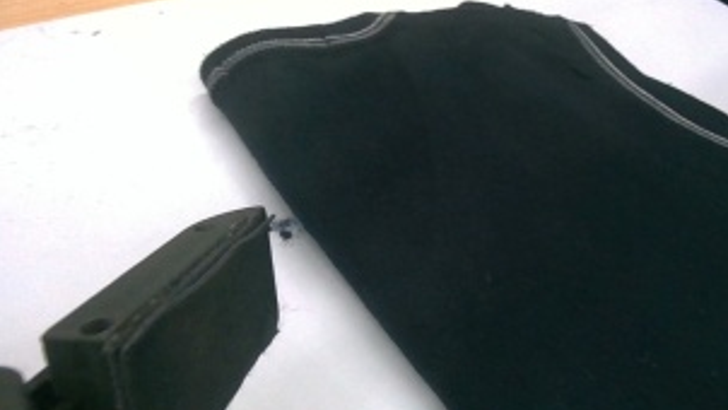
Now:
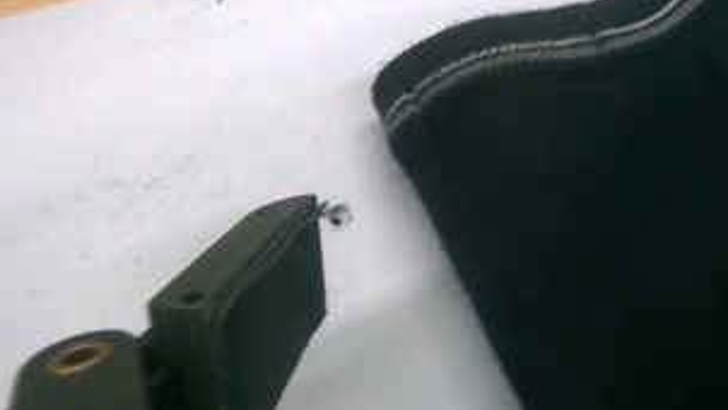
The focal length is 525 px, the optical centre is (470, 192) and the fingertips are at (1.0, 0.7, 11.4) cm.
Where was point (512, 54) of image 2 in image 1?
[275, 44]
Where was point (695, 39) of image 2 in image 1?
[384, 41]
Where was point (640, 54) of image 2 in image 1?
[352, 47]
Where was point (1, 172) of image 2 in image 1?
out of view
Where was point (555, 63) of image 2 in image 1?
[301, 49]
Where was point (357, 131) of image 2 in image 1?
[192, 98]
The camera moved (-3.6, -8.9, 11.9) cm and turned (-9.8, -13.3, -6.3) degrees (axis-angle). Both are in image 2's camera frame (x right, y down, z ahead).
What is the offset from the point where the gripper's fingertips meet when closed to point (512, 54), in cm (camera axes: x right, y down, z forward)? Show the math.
In image 1: (275, 44)
Lens distortion: small
With the camera's turn undone = (275, 44) rotated by (9.8, 13.3, 6.3) degrees = (419, -62)
Shift in y = -62 - 54 = -116 px
Pixels from centre = -62 - 192 = -254 px
Depth = (focal length * move down - pixels from centre * move ahead) / shift = (525 * (-8.9) - (-254) * 11.9) / (-116) = (-4672.5 - (-3022.6)) / (-116) = -1649.9 / (-116) = 14.2 cm
Right of the camera = (x - centre x) * depth / focal length = (512 - 470) * 14.2 / 525 = 1.1 cm
Down from the camera = (y - centre y) * depth / focal length = (54 - 192) * 14.2 / 525 = -3.7 cm
Offset = (right, down, depth) - fingertips = (1.1, -3.7, 14.2) - (1.0, 0.7, 11.4) = (0.1, -4.4, 2.8) cm
Between the fingers? no
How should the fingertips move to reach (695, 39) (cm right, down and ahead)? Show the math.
In image 1: (384, 41)
Lens distortion: small
With the camera's turn undone = (384, 41) rotated by (9.8, 13.3, 6.3) degrees = (528, -63)
Shift in x = 528 - 695 = -167 px
Pixels from centre = 528 - 470 = 58 px
Depth = (focal length * move right - pixels from centre * move ahead) / shift = (525 * (-3.6) - 58 * 11.9) / (-167) = (-1890 - 690.2) / (-167) = -2580.2 / (-167) = 15.5 cm
Right of the camera = (x - centre x) * depth / focal length = (695 - 470) * 15.5 / 525 = 6.6 cm
Down from the camera = (y - centre y) * depth / focal length = (39 - 192) * 15.5 / 525 = -4.5 cm
Offset = (right, down, depth) - fingertips = (6.6, -4.5, 15.5) - (1.0, 0.7, 11.4) = (5.6, -5.2, 4.1) cm
Between the fingers? no
